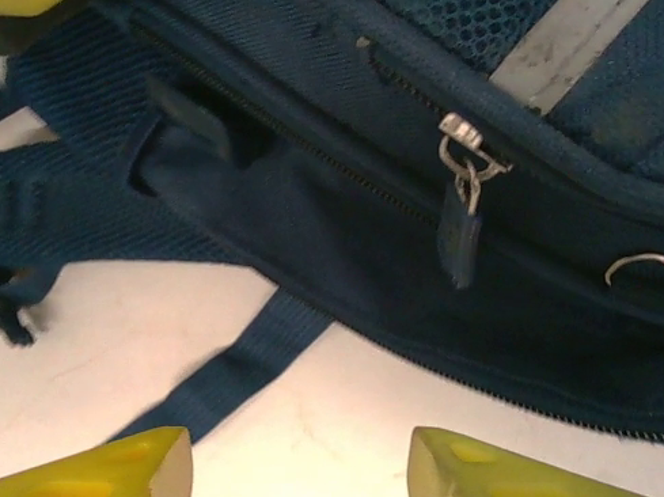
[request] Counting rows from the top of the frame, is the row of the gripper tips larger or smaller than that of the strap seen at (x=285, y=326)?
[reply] larger
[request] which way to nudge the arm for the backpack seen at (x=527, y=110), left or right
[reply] right
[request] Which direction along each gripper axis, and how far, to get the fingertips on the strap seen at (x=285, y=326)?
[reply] left by 5 mm, down by 48 mm, forward by 116 mm
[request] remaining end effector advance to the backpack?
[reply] 18 mm
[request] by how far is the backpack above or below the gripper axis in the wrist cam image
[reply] up by 57 mm
